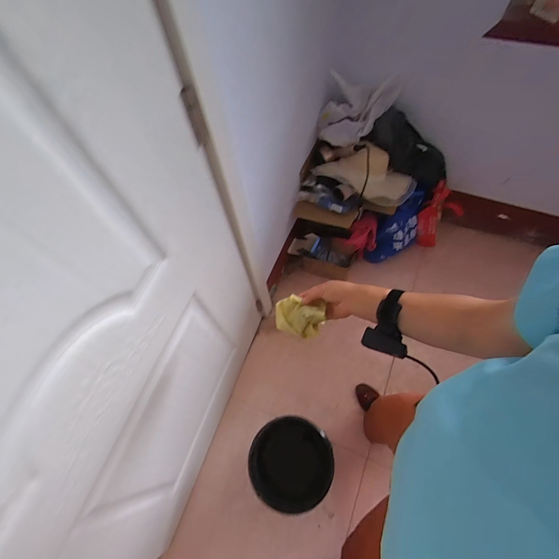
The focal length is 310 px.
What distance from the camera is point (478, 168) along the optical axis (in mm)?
1289

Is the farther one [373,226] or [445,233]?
[445,233]

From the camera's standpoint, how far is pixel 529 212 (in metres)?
1.36

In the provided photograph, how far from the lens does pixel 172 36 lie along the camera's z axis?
442 mm

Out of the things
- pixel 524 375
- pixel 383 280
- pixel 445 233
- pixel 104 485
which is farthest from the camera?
pixel 383 280

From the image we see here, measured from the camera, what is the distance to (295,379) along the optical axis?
139.5 cm

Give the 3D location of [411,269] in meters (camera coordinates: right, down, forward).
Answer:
(0.680, -0.050, 1.611)

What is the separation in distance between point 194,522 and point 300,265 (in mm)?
1107

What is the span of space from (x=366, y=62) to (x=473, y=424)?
1.18 meters

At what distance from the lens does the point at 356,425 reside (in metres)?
1.26

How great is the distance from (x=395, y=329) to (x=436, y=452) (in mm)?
233

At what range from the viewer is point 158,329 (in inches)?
25.65

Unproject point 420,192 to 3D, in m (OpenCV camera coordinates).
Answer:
(0.574, -0.355, 1.277)

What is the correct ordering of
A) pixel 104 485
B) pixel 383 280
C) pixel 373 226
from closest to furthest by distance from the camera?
pixel 104 485 < pixel 373 226 < pixel 383 280

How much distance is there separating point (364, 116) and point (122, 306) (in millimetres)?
1213

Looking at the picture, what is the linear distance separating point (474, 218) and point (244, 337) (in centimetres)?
116.8

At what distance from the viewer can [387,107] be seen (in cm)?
125.7

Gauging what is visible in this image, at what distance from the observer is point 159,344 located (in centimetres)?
67.3

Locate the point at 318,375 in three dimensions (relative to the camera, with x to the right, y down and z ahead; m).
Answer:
(0.174, 0.424, 1.388)

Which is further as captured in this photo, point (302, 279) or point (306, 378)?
point (302, 279)

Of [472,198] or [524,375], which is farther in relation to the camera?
[472,198]

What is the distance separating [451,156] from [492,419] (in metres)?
1.34

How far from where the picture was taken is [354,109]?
1.26 metres
